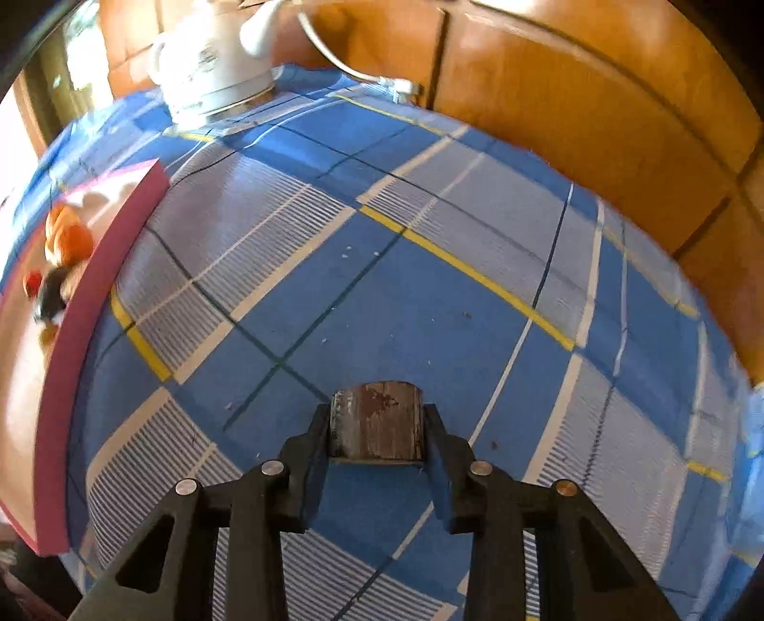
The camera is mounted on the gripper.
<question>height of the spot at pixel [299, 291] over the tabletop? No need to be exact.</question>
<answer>0.00 meters</answer>
